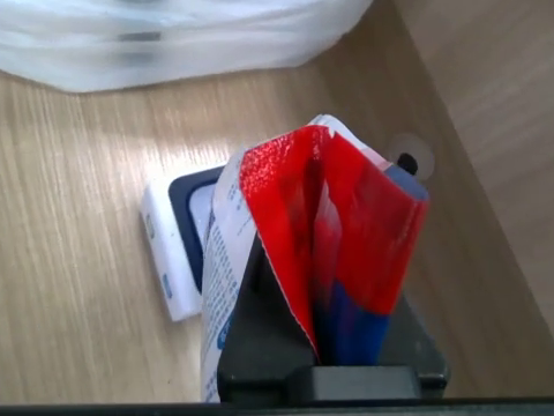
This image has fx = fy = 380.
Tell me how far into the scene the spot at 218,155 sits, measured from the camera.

Depth: 32.0 centimeters.

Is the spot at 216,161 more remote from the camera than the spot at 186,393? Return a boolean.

True

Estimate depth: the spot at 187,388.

Around 25.5 centimeters.

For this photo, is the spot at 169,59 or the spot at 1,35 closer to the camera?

Should be the spot at 1,35.

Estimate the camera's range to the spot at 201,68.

Approximately 33.6 centimeters.

